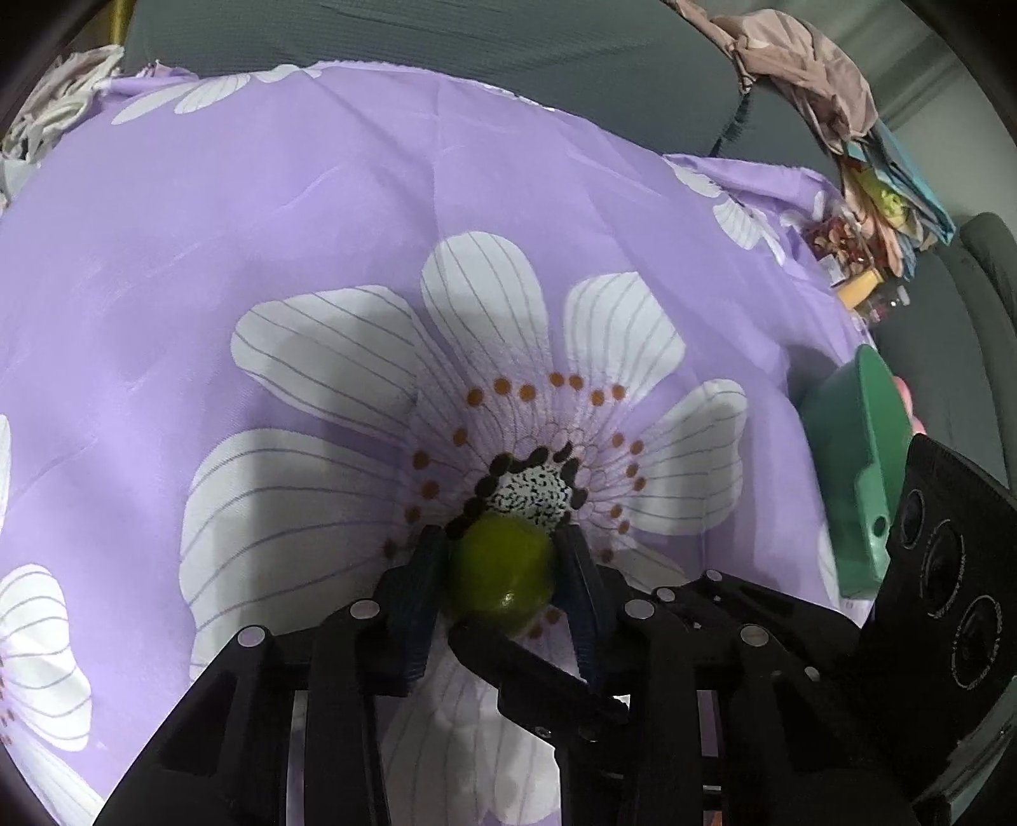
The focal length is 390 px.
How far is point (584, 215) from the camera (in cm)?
20.4
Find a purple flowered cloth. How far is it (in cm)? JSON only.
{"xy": [305, 316], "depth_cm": 11.5}
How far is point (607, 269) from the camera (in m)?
0.182
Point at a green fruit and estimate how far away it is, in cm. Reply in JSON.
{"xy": [503, 563], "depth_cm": 10.6}
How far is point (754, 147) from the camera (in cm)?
34.7
